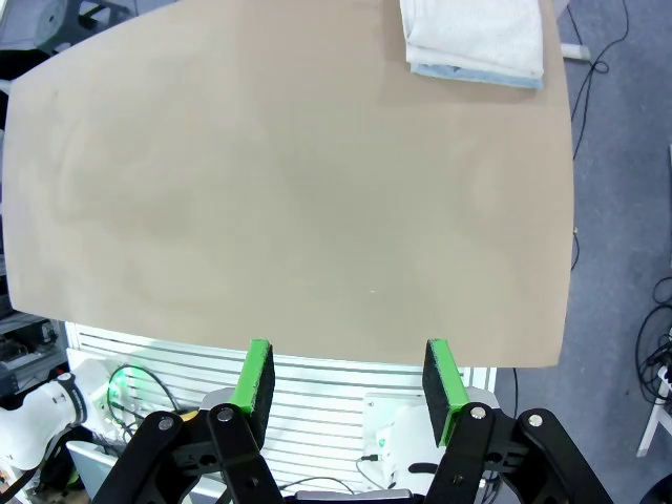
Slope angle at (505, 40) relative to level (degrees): 6°
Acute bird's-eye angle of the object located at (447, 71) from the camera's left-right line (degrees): 5°
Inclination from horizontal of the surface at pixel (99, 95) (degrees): 0°
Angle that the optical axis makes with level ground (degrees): 76°
